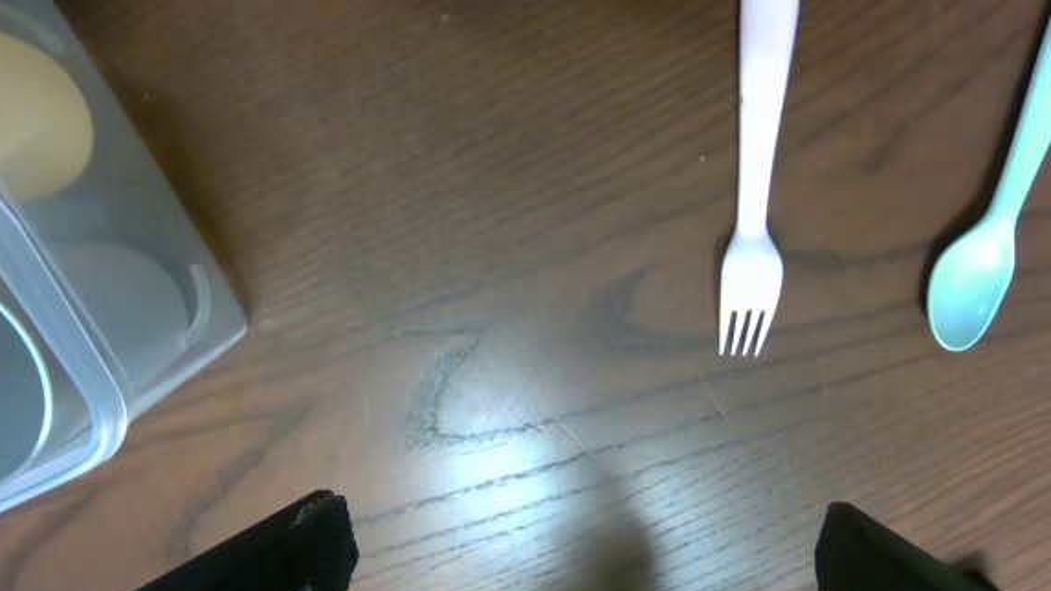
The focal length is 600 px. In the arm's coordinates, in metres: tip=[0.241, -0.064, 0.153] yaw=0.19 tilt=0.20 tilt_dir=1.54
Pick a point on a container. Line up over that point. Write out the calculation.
Container: pixel (118, 314)
Spot straight below the gripper: (561, 317)
Error right in the image ~ -0.142 m
Error up in the image ~ 0.015 m
Image right, in the arm's axes = (cos(yaw), sin(yaw)) = (cos(0.19), sin(0.19)) = (0.982, 0.189)
Image up, in the arm's axes = (-sin(yaw), cos(yaw)) = (-0.189, 0.982)
Move = error right * image right + error up * image up = -0.142 * (0.982, 0.189) + 0.015 * (-0.189, 0.982) = (-0.142, -0.012) m
Target = tip + move = (0.241, -0.064) + (-0.142, -0.012) = (0.099, -0.076) m
Distance to move = sqrt((-0.142)**2 + (-0.012)**2) = 0.143 m
Lined up to begin with (within 0.02 m)? 0.143 >= 0.02, so no
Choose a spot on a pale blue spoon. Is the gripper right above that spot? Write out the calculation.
Pale blue spoon: pixel (971, 278)
Spot straight below the gripper: (561, 317)
Error right in the image ~ 0.171 m
Error up in the image ~ 0.020 m
Image right, in the arm's axes = (cos(yaw), sin(yaw)) = (cos(0.19), sin(0.19)) = (0.982, 0.189)
Image up, in the arm's axes = (-sin(yaw), cos(yaw)) = (-0.189, 0.982)
Move = error right * image right + error up * image up = 0.171 * (0.982, 0.189) + 0.020 * (-0.189, 0.982) = (0.164, 0.052) m
Target = tip + move = (0.241, -0.064) + (0.164, 0.052) = (0.405, -0.012) m
Distance to move = sqrt(0.164**2 + 0.052**2) = 0.172 m
Lined up (within 0.02 m)? 0.172 >= 0.02, so no
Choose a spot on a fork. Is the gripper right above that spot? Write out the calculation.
Fork: pixel (751, 272)
Spot straight below the gripper: (561, 317)
Error right in the image ~ 0.078 m
Error up in the image ~ 0.022 m
Image right, in the arm's axes = (cos(yaw), sin(yaw)) = (cos(0.19), sin(0.19)) = (0.982, 0.189)
Image up, in the arm's axes = (-sin(yaw), cos(yaw)) = (-0.189, 0.982)
Move = error right * image right + error up * image up = 0.078 * (0.982, 0.189) + 0.022 * (-0.189, 0.982) = (0.072, 0.036) m
Target = tip + move = (0.241, -0.064) + (0.072, 0.036) = (0.313, -0.028) m
Distance to move = sqrt(0.072**2 + 0.036**2) = 0.080 m
Lined up (within 0.02 m)? 0.080 >= 0.02, so no
